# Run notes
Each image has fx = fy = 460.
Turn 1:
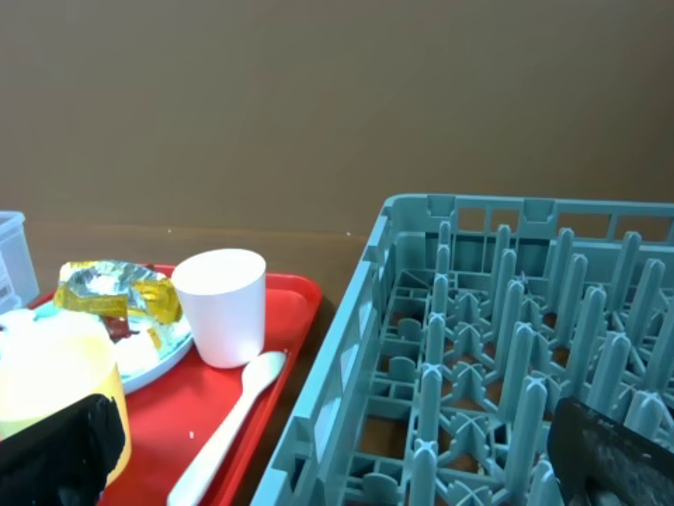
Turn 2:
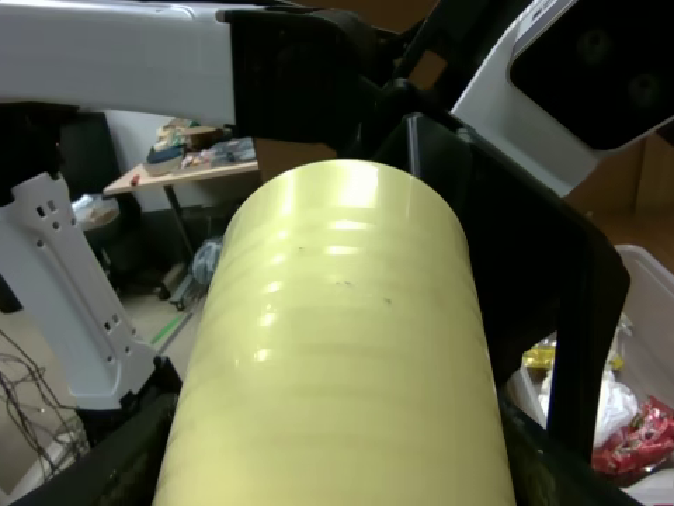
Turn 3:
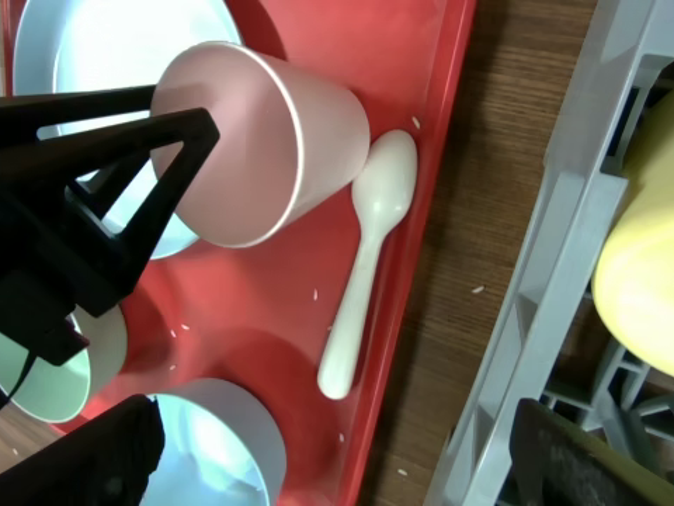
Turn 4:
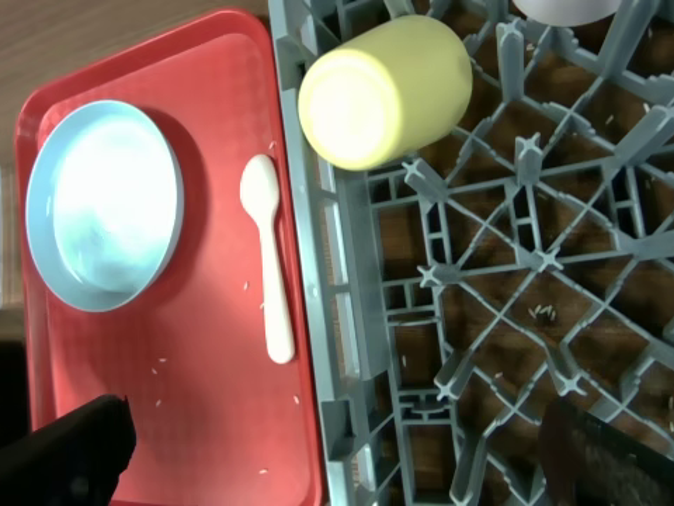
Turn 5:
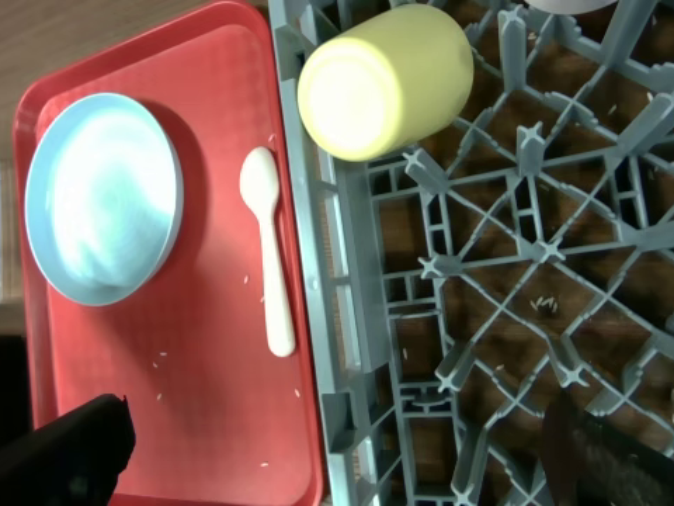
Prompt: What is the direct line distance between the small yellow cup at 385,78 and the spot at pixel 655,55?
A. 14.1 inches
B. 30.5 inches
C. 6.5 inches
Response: C

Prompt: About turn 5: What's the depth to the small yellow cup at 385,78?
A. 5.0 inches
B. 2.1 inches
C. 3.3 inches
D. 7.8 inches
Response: D

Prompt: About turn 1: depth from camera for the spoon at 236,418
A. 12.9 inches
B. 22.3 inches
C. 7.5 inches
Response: A

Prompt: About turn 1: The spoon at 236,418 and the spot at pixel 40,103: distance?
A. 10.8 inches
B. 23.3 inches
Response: B

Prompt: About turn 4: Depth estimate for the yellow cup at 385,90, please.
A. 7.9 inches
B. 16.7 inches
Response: A

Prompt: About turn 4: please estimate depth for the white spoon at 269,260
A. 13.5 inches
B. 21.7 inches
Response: A

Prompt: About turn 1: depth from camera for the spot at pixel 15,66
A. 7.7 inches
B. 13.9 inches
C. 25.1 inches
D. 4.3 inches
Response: C

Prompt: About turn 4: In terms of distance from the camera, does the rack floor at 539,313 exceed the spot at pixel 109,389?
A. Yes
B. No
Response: B

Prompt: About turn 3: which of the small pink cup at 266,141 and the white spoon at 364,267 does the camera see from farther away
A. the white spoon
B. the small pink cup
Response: A

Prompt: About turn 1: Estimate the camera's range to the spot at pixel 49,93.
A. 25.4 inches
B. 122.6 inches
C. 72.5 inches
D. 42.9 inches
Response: A

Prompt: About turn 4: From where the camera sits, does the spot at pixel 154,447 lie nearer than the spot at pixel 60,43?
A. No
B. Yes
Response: B

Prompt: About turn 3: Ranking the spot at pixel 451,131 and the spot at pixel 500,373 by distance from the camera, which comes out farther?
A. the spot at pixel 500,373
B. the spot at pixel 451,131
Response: B

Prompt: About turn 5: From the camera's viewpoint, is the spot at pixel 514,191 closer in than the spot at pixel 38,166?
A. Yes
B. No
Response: A

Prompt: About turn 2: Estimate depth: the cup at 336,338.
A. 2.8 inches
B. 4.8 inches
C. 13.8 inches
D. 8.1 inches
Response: A

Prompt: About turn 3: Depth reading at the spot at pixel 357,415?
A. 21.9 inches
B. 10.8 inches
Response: B

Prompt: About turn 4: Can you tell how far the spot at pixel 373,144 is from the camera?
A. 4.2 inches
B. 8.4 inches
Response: B

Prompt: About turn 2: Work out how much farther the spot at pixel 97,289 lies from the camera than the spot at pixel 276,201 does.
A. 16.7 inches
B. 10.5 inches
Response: B

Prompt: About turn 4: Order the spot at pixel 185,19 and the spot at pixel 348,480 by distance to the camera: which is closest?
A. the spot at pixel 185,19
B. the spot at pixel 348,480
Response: B

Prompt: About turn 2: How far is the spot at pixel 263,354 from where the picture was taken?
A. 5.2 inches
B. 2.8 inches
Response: B

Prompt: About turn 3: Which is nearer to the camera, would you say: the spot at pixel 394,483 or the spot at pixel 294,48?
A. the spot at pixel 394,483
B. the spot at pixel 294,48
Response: B

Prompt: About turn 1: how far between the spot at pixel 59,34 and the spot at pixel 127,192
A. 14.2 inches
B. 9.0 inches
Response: B

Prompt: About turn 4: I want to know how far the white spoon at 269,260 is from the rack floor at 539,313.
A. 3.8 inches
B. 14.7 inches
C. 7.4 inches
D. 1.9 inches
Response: C

